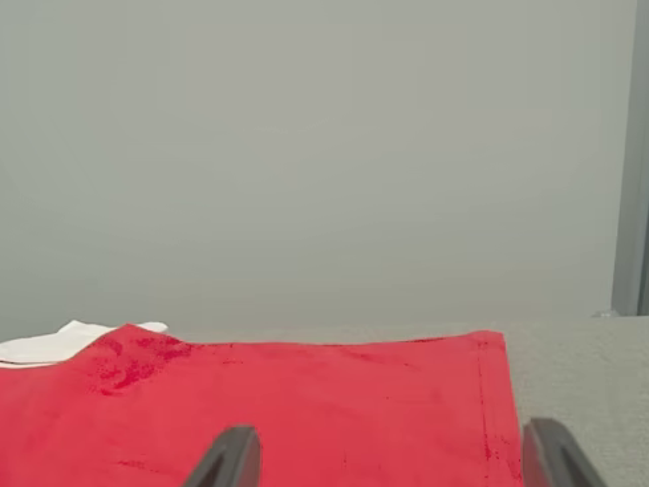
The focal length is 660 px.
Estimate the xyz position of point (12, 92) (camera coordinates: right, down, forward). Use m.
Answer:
(-0.333, -0.156, 0.781)

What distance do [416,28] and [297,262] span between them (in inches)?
10.79

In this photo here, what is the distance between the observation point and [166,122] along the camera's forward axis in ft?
2.490

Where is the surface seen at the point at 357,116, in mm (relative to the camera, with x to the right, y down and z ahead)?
(35, -127, 718)

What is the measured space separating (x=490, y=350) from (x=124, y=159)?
0.526m

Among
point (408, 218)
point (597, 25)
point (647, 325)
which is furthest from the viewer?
point (408, 218)

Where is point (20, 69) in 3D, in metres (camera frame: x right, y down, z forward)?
(-0.319, -0.177, 0.772)

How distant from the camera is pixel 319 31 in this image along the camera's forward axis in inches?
27.61

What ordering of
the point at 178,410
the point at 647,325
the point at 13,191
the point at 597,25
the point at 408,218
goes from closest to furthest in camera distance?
the point at 178,410, the point at 647,325, the point at 597,25, the point at 408,218, the point at 13,191

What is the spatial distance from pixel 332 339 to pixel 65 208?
0.479 meters

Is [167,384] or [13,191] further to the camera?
[13,191]

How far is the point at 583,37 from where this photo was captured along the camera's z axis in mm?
655

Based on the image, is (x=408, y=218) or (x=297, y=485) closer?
(x=297, y=485)

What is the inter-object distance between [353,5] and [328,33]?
0.115 feet

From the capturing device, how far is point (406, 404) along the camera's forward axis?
1.116 feet

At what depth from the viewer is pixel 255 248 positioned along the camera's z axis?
2.577 ft

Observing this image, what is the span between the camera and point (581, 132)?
680 mm

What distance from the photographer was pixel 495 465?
277 millimetres

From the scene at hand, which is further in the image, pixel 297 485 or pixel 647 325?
pixel 647 325

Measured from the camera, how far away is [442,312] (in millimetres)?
762

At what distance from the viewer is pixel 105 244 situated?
2.689 feet

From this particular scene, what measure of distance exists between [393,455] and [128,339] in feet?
0.701

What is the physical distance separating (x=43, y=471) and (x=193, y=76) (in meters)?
0.504
